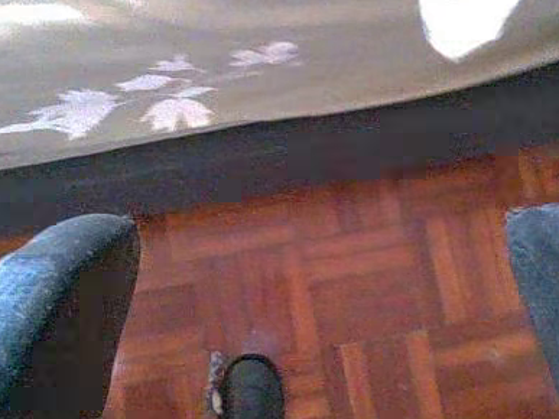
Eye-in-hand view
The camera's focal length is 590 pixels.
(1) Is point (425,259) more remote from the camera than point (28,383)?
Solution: yes
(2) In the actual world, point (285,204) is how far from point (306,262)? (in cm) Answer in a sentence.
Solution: I get 7.5 cm.
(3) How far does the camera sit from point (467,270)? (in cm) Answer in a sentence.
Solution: It's roughly 69.8 cm from the lens.
